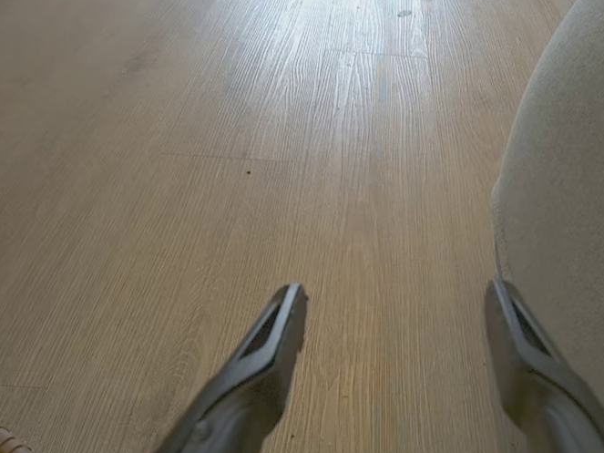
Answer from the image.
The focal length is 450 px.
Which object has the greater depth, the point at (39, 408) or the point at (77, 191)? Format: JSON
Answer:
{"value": "point at (77, 191)"}
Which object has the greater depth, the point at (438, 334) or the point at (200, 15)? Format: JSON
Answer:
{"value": "point at (200, 15)"}
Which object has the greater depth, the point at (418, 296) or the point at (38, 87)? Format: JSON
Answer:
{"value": "point at (38, 87)"}
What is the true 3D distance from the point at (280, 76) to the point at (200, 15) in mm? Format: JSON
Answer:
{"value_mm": 260}
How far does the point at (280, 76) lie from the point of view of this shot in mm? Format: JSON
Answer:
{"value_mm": 733}
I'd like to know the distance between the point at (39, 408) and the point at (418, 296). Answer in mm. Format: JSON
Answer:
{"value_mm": 338}
